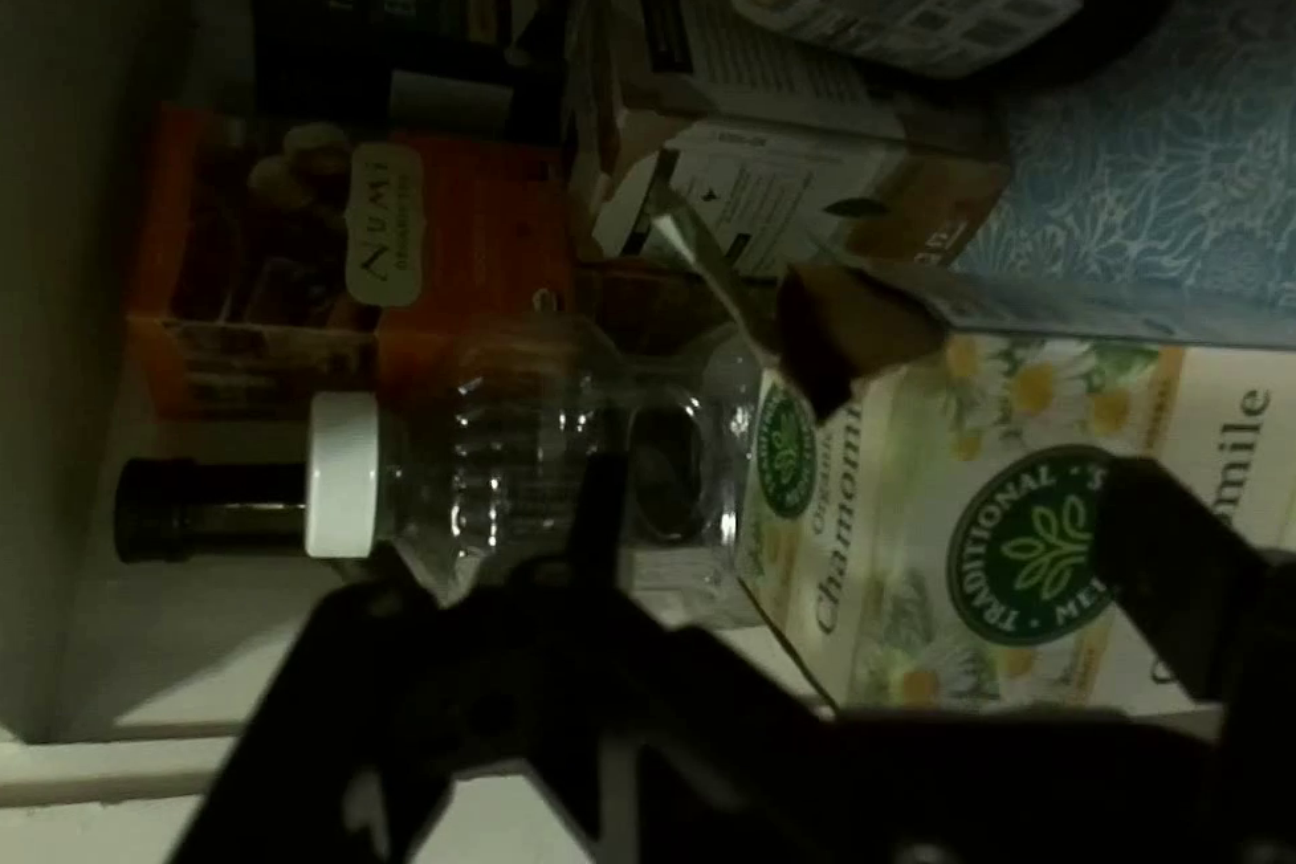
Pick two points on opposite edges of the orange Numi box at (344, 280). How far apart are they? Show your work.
Physical size ≈ 12.7 cm
Edges: (137, 258), (568, 304)
Size in pixels = √((568 - 137)² + (304 - 258)²) = 433 px
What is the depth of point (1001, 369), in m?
0.158
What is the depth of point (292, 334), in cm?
29.0
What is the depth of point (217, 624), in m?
0.302
